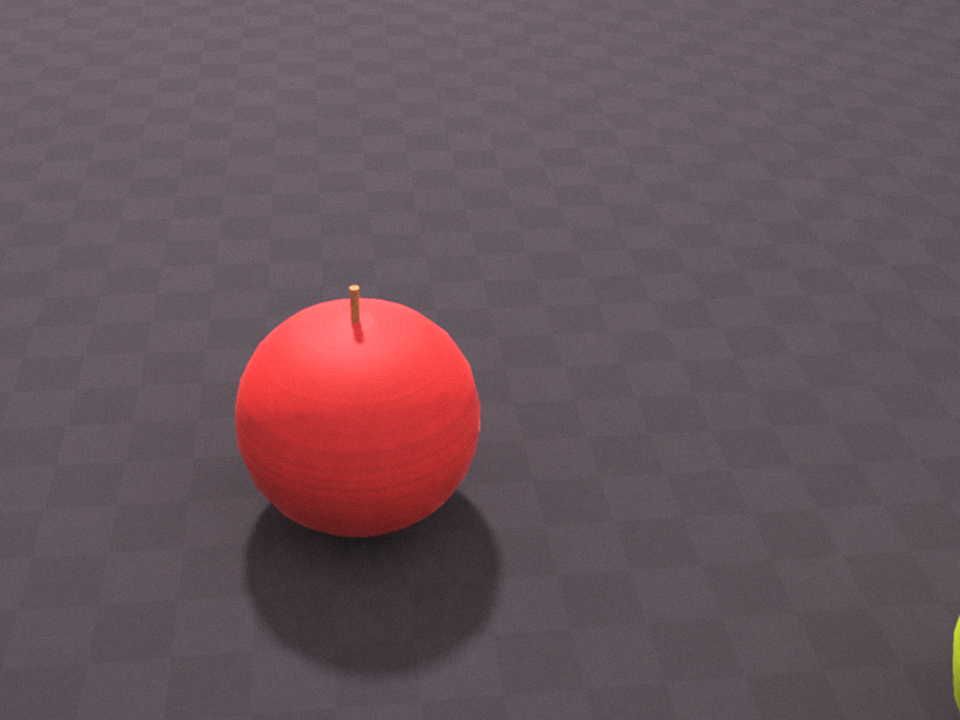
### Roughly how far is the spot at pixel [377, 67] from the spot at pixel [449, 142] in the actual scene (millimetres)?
About 106 mm

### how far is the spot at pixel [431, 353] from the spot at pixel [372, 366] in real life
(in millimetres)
About 18 mm

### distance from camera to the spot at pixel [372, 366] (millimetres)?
About 315 mm

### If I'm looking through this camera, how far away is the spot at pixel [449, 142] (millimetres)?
About 582 mm

